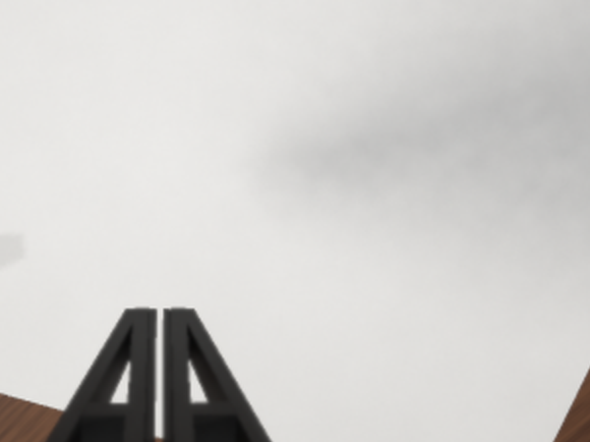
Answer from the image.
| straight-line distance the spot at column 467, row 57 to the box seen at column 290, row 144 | 4.7 centimetres. |
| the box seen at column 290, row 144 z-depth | 17.2 centimetres. |
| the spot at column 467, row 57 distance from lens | 17.1 centimetres. |
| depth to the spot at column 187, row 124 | 16.7 centimetres. |
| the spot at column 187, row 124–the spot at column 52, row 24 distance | 4.1 centimetres. |
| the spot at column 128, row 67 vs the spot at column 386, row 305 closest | The spot at column 128, row 67. |
